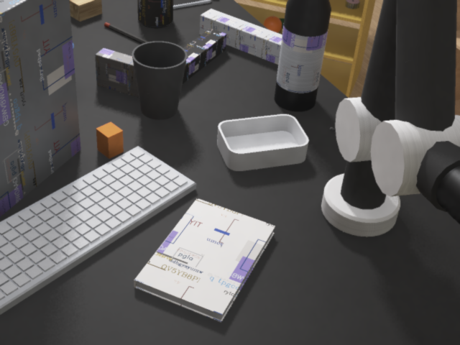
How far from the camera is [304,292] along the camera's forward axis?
941 millimetres

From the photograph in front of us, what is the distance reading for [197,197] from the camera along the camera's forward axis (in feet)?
3.527

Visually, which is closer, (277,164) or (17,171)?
(17,171)

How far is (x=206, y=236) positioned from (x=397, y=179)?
0.306m

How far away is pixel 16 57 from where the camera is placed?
3.029 feet

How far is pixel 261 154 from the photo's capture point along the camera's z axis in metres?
1.121

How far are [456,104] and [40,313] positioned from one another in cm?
172.1

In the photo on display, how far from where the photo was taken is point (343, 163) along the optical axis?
1166mm

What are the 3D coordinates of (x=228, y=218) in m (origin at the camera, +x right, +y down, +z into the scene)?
(-0.003, 0.067, 1.021)

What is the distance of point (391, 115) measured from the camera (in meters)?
0.923

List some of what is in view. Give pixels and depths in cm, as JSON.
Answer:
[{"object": "box", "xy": [116, 72], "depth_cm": 126.2}, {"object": "block", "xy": [109, 140], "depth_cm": 111.2}]

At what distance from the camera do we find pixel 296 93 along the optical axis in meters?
1.251

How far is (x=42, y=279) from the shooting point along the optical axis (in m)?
0.909

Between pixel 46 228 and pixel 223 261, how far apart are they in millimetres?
248

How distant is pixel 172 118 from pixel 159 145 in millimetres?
80

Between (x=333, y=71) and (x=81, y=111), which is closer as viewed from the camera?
(x=81, y=111)

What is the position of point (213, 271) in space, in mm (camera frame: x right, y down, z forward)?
(-21, 130, 939)

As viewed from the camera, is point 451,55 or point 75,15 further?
point 75,15
